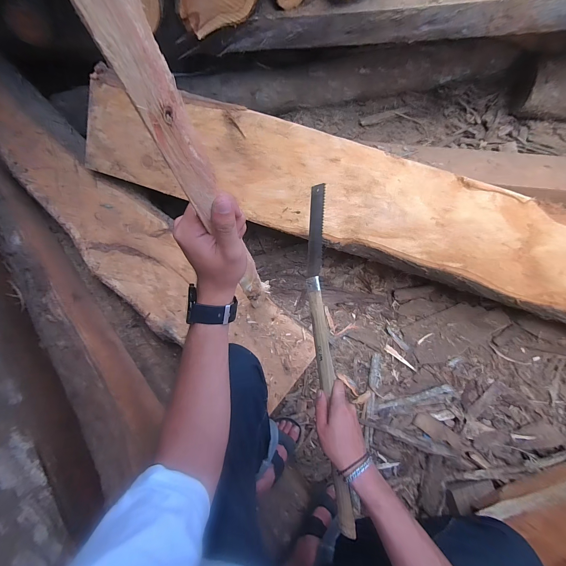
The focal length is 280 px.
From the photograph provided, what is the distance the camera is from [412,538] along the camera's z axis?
36.7cm

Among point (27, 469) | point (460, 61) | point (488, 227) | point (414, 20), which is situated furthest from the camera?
point (460, 61)

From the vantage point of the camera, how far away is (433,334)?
94.6 centimetres

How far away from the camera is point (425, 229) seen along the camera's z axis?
2.435 feet

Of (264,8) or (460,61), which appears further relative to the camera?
(460,61)

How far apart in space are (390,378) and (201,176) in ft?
3.009

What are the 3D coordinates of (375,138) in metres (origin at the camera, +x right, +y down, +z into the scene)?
(0.400, -0.629, 1.198)

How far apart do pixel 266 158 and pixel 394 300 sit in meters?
0.657

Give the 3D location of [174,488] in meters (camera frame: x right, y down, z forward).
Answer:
(-0.115, 0.217, 0.291)

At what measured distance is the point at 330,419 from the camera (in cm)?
43.7

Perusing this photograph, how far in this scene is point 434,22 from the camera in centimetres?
81.3

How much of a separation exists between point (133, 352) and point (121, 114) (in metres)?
0.694

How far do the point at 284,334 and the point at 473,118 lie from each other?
1.233 meters

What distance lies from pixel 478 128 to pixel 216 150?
3.705 feet

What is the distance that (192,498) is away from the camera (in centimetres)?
29.6

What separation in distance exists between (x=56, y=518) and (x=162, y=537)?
1.655 ft

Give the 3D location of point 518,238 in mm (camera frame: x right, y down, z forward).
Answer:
(614, -115, 719)

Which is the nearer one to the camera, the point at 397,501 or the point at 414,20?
the point at 397,501

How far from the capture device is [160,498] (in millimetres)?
282

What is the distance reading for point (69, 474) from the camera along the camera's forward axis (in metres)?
0.623

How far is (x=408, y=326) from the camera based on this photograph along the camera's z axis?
966mm

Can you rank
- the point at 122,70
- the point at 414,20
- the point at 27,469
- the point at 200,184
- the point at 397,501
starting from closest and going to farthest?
1. the point at 122,70
2. the point at 200,184
3. the point at 397,501
4. the point at 27,469
5. the point at 414,20

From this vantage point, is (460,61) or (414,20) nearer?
(414,20)
